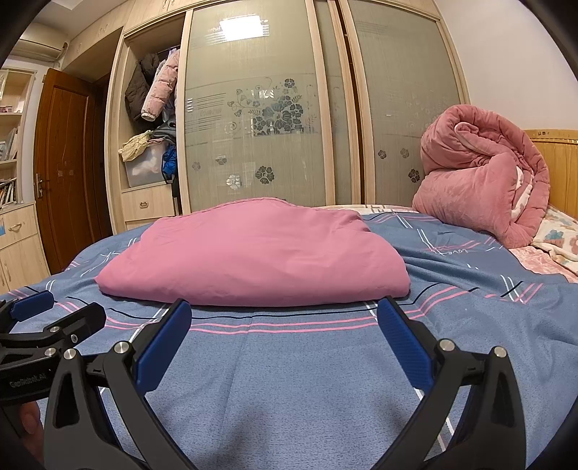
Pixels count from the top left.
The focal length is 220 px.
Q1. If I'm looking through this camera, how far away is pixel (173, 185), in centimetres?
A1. Depth: 114.5 cm.

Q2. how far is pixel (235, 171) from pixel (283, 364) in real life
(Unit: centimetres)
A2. About 104.4 cm, straight-line.

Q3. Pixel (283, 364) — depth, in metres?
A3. Somewhere near 0.195 m.

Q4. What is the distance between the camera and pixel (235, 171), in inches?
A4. Around 43.2 in.

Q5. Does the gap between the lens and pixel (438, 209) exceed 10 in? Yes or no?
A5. yes

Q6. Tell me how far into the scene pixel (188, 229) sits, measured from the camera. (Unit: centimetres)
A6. I'd estimate 43.8 cm.

